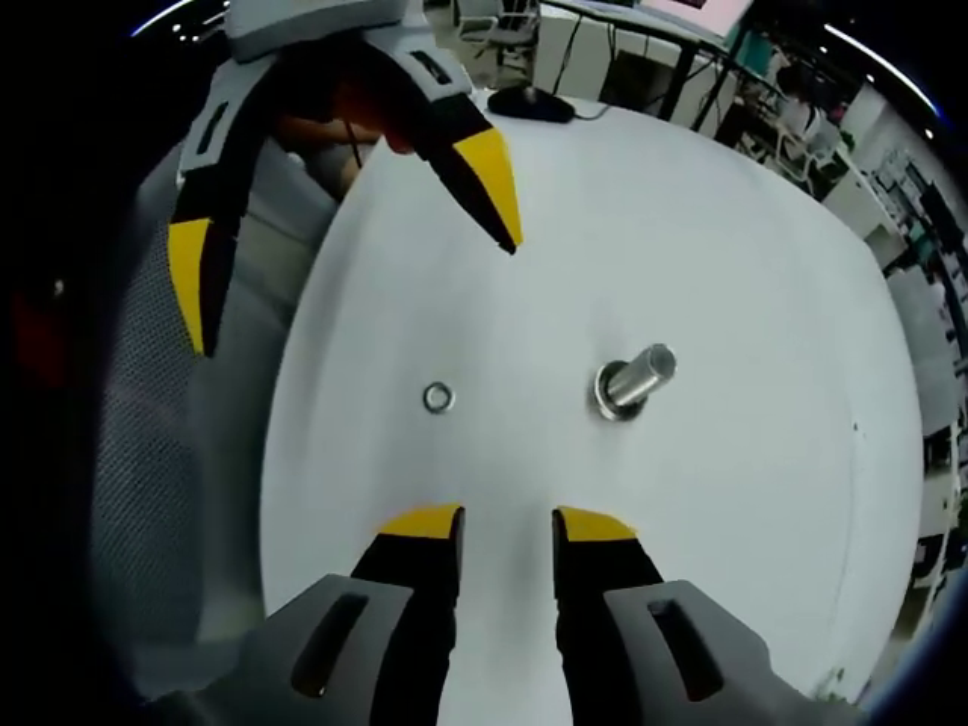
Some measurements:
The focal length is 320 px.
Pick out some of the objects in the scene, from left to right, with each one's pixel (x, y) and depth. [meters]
- small metal ring: [439, 398], 0.191 m
- black computer mouse: [521, 102], 0.294 m
- small metal ring: [610, 410], 0.175 m
- silver metal bolt: [620, 389], 0.160 m

